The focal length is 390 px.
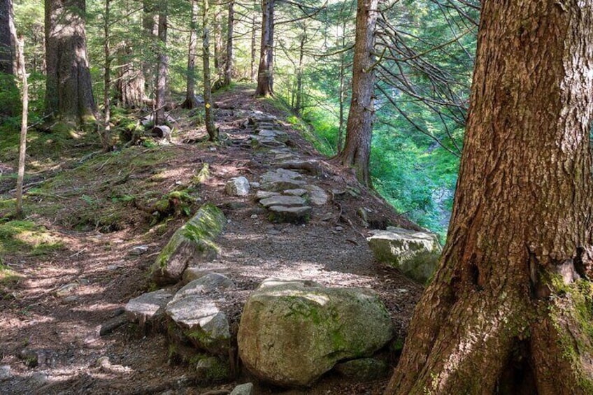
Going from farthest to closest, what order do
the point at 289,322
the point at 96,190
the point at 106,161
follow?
1. the point at 106,161
2. the point at 96,190
3. the point at 289,322

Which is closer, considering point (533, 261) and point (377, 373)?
point (533, 261)

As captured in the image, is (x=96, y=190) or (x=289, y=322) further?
(x=96, y=190)

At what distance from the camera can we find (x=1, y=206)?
6902mm

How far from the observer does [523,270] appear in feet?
6.64

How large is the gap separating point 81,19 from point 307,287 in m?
12.1

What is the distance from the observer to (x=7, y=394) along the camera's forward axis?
10.2ft

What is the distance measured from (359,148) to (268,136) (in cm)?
297

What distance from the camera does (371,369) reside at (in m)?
2.70

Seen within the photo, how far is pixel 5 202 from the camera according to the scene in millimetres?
7129

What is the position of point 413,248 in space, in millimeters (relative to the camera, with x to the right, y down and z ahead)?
(1208, 527, 4059)

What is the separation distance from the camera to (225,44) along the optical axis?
71.1ft

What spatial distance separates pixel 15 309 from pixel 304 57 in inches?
667

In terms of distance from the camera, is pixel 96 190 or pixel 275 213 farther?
pixel 96 190

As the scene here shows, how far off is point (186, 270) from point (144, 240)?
172 cm

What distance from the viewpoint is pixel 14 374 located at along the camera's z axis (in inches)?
133

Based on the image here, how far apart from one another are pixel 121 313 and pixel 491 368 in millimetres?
3662

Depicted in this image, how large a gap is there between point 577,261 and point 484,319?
561mm

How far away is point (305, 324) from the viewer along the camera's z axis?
2.66m

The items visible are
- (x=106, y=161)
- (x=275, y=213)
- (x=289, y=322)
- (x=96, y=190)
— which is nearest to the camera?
(x=289, y=322)

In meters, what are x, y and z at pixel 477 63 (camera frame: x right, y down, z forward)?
(1.02, -0.76, 2.22)

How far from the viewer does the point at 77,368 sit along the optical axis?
3420 mm

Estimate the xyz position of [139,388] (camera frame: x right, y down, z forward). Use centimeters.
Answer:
(-119, 145, 298)
